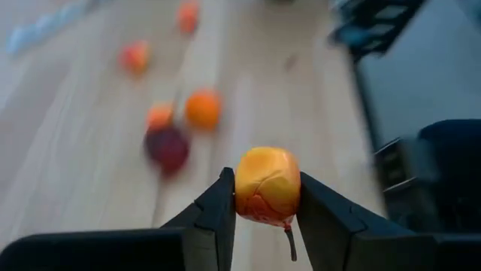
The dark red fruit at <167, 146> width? 35 millimetres
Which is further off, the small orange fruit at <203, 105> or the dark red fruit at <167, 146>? the small orange fruit
